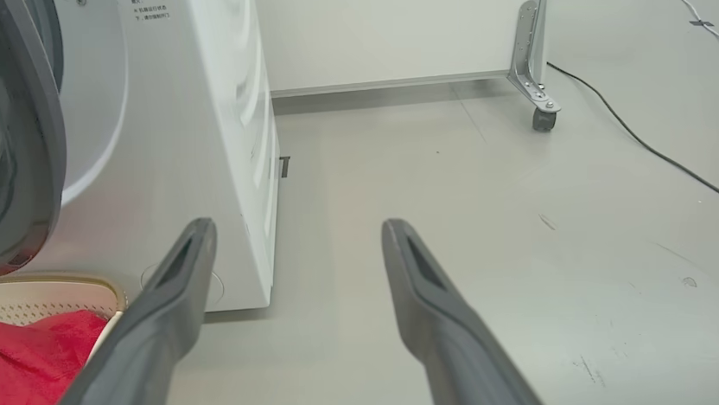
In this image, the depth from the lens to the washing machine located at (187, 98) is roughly 35.6 centimeters.
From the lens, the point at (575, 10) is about 155.8 centimeters away.
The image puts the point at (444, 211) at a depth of 76.7 centimeters.
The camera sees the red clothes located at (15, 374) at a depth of 35.7 centimeters.
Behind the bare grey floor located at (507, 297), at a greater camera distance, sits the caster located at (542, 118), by 32.0 centimeters.
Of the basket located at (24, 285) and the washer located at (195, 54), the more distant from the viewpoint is the basket.
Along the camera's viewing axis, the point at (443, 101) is 108.8 centimeters out.
